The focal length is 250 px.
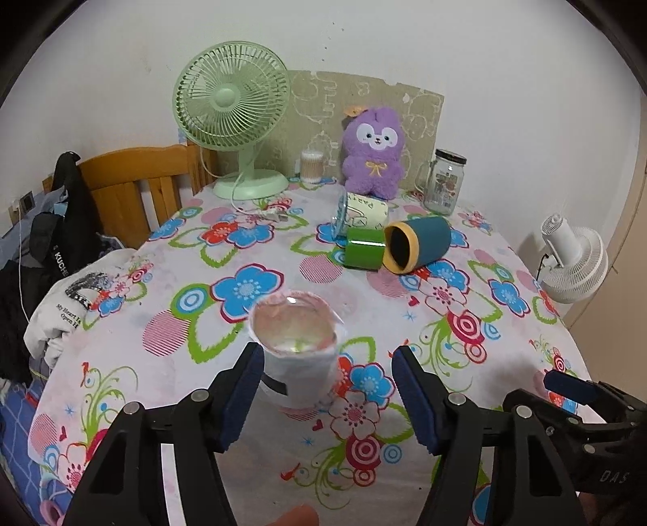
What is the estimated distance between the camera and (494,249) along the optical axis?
412mm

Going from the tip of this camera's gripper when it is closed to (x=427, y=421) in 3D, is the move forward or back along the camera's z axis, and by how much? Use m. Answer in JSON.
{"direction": "back", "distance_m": 0.064}

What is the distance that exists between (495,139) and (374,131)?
1.207ft

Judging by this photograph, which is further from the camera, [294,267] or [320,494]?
[294,267]

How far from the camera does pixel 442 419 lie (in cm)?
6.4

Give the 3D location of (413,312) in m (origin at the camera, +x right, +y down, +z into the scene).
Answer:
(0.098, 0.034, 0.267)

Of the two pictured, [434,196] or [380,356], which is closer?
[380,356]

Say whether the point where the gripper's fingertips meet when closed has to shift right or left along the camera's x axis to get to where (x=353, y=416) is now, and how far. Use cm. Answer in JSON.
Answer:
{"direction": "right", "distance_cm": 2.2}

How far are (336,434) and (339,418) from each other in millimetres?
14

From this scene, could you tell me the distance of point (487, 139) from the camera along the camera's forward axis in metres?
0.484

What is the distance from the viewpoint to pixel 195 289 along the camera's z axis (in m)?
0.267

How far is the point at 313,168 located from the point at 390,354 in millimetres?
475

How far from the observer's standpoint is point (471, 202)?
612 millimetres

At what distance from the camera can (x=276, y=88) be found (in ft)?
1.041

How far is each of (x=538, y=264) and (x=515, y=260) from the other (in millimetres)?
567

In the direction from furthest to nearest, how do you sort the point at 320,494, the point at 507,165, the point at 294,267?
the point at 507,165 > the point at 294,267 > the point at 320,494

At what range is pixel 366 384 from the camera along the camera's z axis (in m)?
0.199

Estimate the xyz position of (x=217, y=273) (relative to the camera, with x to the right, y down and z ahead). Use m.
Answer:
(-0.136, -0.011, 0.292)

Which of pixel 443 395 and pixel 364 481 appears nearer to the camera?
pixel 443 395

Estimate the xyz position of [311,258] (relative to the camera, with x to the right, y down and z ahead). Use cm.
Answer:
(-1.9, -3.1, 32.8)

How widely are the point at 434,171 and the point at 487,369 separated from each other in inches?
16.34

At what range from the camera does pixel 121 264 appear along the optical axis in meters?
0.462

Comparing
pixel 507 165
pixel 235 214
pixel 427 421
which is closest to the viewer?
pixel 427 421

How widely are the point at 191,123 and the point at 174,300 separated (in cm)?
32.3

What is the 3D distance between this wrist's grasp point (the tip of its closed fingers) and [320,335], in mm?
31

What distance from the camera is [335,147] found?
55.1 cm

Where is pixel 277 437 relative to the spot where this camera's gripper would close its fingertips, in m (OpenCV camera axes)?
(-0.036, 0.081, 0.026)
